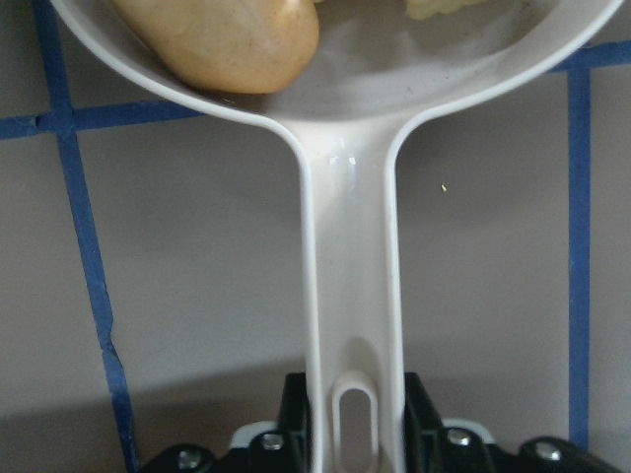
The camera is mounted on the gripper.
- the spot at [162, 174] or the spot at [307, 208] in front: The spot at [307, 208].
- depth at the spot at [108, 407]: 24.2 cm.
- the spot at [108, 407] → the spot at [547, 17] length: 27.2 cm.
